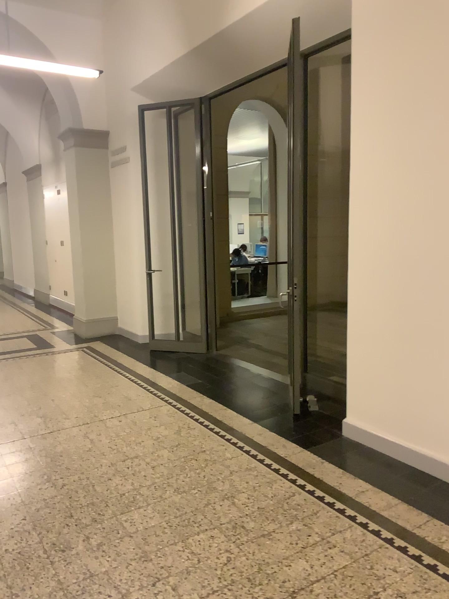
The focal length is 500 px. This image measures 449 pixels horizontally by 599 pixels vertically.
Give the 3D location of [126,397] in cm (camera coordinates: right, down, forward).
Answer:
(-89, 96, 457)

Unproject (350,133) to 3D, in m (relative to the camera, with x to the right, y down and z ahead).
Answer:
(0.87, -1.09, 3.41)

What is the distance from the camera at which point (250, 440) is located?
3645 mm

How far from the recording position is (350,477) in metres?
3.07

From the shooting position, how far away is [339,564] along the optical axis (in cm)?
230

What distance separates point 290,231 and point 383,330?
172cm

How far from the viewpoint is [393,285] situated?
10.8 ft

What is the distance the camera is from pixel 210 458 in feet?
11.0

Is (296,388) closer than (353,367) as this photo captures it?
No

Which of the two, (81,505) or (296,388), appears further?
(296,388)

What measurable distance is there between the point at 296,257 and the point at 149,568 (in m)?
3.13

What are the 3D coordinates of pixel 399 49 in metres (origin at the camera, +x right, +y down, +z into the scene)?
(1.09, -1.50, 3.06)

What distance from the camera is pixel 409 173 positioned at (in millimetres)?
3080

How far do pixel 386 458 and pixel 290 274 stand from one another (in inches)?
82.3

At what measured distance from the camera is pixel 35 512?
2.76m

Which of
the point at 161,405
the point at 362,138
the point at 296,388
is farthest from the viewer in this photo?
the point at 296,388

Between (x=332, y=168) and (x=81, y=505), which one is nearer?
(x=81, y=505)

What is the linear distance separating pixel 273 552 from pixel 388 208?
217 centimetres

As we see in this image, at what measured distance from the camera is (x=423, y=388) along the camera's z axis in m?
3.14

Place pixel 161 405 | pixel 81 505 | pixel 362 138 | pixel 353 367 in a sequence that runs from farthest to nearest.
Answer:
pixel 161 405 > pixel 353 367 > pixel 362 138 > pixel 81 505

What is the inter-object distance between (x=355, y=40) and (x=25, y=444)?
3.67 meters

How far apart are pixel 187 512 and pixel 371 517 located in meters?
0.99

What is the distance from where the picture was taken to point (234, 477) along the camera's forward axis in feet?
10.2
